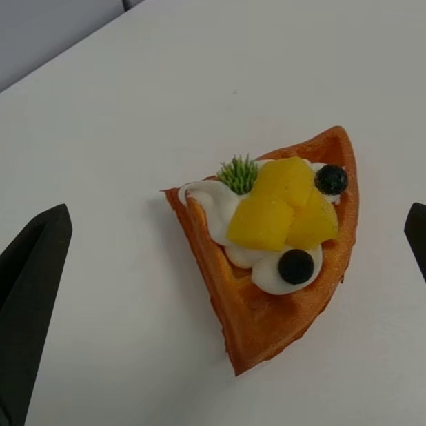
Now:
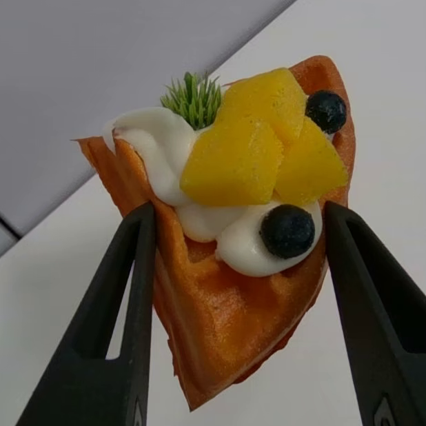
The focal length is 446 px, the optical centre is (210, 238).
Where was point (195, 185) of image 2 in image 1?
moved
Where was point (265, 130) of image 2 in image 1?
moved
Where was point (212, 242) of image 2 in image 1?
moved
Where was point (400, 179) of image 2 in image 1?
out of view
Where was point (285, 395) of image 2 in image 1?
[400, 199]
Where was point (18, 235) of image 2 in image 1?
[128, 10]
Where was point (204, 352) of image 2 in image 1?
moved
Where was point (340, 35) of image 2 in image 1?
out of view
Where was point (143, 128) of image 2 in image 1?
moved
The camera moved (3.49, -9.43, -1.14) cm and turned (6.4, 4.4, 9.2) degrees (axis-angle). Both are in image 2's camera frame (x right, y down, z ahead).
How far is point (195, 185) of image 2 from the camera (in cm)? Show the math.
Match in image 1: it moved, so can't triangulate
Depth: about 11.9 cm
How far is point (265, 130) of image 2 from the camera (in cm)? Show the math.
Match in image 1: it moved, so can't triangulate
Depth: about 11.8 cm
